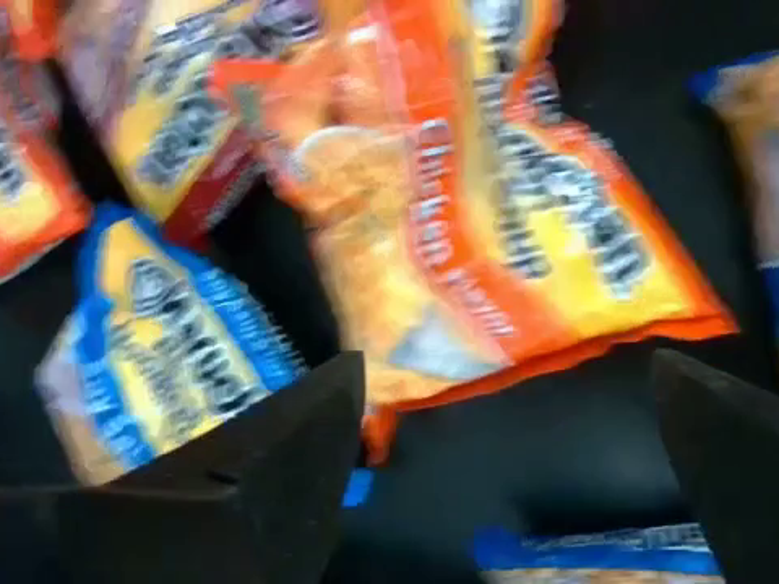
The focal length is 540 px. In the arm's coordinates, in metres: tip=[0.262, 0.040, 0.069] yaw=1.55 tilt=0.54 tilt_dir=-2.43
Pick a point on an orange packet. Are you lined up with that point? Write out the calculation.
Orange packet: at (474, 244)
Going straight down, the gripper lands at: (570, 362)
Error right in the picture ≈ -0.027 m
Error up in the picture ≈ 0.034 m
Picture right, in the arm's axes = (cos(yaw), sin(yaw)) = (cos(1.55), sin(1.55)) = (0.021, 1.000)
Picture up, in the arm's axes = (-sin(yaw), cos(yaw)) = (-1.000, 0.021)
Move = error right × picture right + error up × picture up = -0.027 × (0.021, 1.000) + 0.034 × (-1.000, 0.021) = (-0.035, -0.026) m
Target = tip + move = (0.262, 0.040) + (-0.035, -0.026) = (0.227, 0.014) m
Length of the move = √((-0.035)² + (-0.026)²) = 0.044 m
Lined up (within 0.02 m)? 0.044 ≥ 0.02, so no
